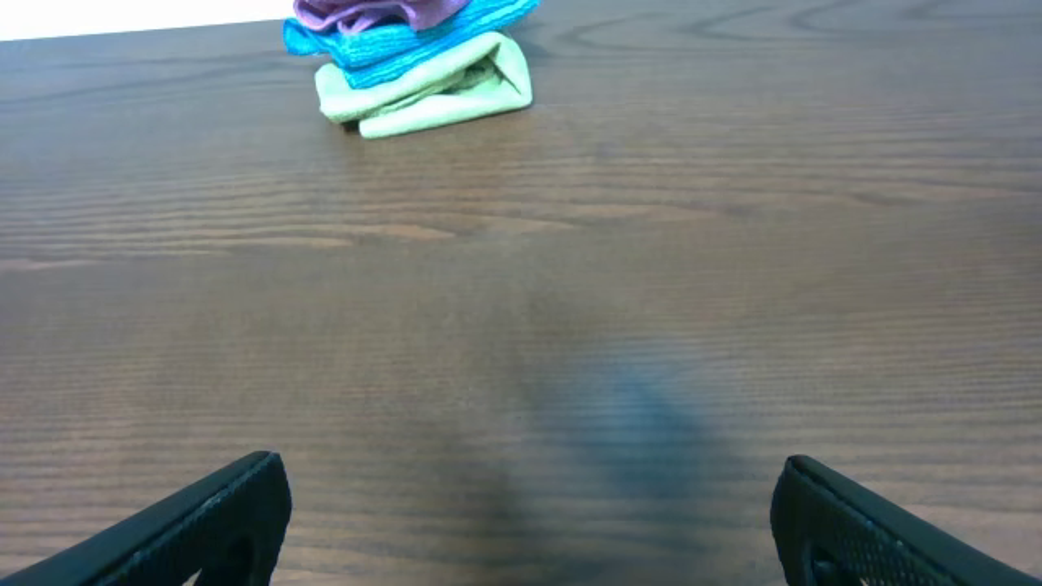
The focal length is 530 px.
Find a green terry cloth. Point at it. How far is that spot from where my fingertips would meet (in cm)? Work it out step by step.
Where the fingertips would meet: pixel (519, 481), depth ≈ 9.5 cm
Green terry cloth: pixel (464, 87), depth ≈ 39.1 cm
Forward = object depth - fingertip depth = 39.1 - 9.5 = 29.6 cm
Right of the fingertips ≈ -4.3 cm
Down from the fingertips ≈ -18.7 cm
Distance = √(forward² + right² + down²) = √(29.6² + (-4.3)² + (-18.7)²) = 35.3 cm
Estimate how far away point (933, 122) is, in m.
0.359
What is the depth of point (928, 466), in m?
0.211
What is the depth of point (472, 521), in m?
0.209
